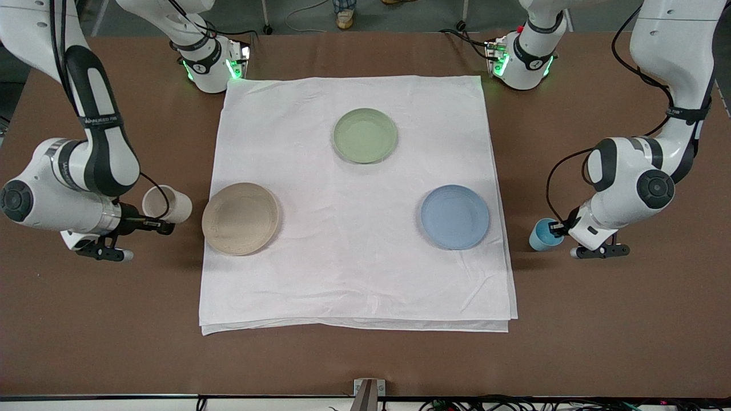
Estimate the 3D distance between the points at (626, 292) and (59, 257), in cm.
165.0
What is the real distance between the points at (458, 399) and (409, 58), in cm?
109.3
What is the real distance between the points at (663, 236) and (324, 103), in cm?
112.3
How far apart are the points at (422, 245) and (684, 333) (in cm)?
73.1
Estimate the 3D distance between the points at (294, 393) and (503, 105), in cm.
109.8
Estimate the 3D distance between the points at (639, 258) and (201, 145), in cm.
139.7
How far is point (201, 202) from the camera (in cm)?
115.2
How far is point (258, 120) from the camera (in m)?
1.238
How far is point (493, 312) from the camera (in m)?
1.013
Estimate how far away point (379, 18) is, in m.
2.460
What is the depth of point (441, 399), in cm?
95.0
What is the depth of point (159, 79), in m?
1.324
